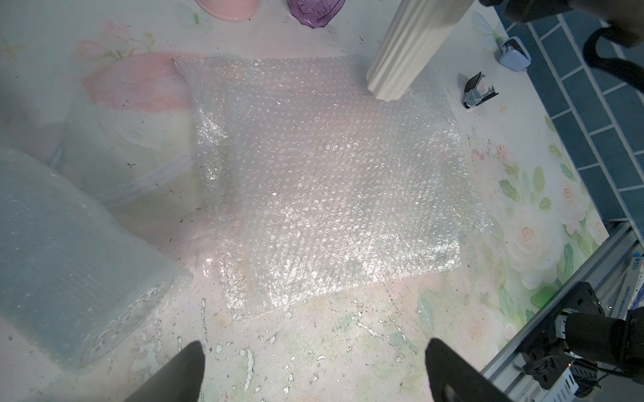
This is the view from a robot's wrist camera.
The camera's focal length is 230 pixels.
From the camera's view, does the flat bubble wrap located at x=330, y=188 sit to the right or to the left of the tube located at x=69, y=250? right
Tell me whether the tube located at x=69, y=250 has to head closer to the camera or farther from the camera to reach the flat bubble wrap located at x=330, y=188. farther
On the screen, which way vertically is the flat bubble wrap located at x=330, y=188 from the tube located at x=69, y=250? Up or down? up
